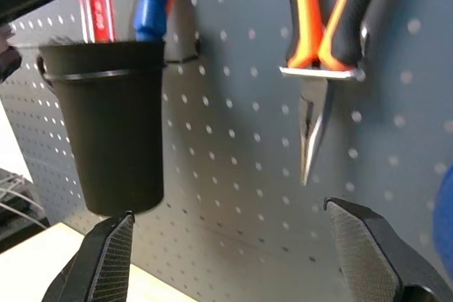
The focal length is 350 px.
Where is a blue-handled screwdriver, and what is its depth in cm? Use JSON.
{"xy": [153, 6], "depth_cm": 23.4}
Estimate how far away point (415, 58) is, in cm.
19.2
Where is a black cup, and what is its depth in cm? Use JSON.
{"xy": [115, 118], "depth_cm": 23.0}
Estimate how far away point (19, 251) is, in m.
0.591
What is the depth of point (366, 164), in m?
0.233
